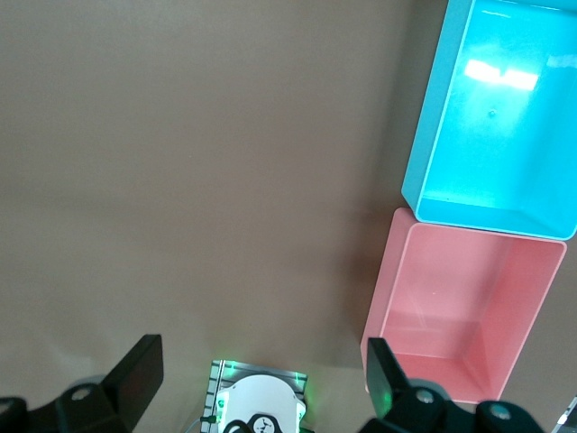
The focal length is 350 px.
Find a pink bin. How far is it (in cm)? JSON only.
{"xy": [460, 295], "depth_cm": 65.1}
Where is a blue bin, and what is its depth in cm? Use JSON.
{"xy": [493, 160], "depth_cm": 56.8}
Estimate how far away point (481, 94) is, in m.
0.534
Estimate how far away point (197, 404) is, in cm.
73.8
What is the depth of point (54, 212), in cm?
58.8
